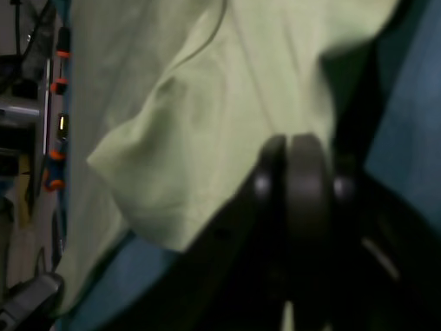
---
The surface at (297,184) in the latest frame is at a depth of 3.5 inches.
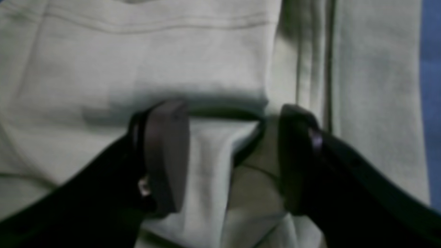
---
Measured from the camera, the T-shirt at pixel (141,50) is 5.8 inches away.
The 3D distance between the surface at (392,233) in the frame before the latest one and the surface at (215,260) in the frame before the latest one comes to 1.2 inches.
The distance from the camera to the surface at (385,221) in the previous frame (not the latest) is 3.1 inches.
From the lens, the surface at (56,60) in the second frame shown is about 5.8 inches away.
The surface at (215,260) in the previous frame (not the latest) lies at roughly 3.0 inches from the camera.
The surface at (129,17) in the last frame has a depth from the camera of 6.0 inches.
